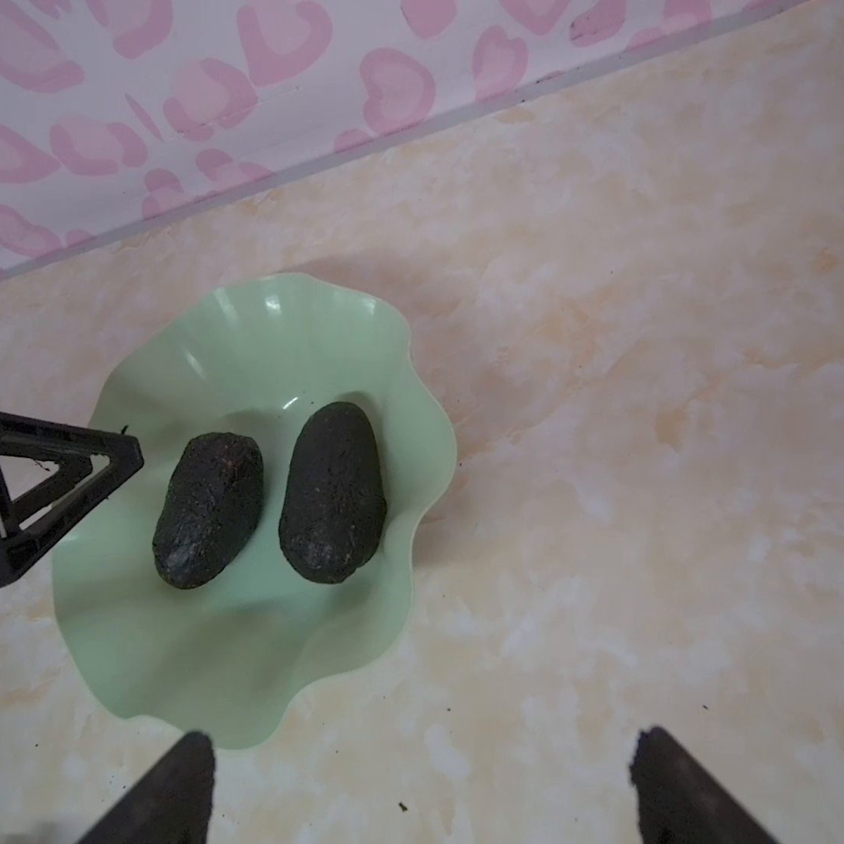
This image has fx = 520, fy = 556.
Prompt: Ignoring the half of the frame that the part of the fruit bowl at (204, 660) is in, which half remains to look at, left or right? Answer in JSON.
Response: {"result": "right"}

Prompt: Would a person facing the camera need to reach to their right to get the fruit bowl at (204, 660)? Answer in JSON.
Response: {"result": "yes"}

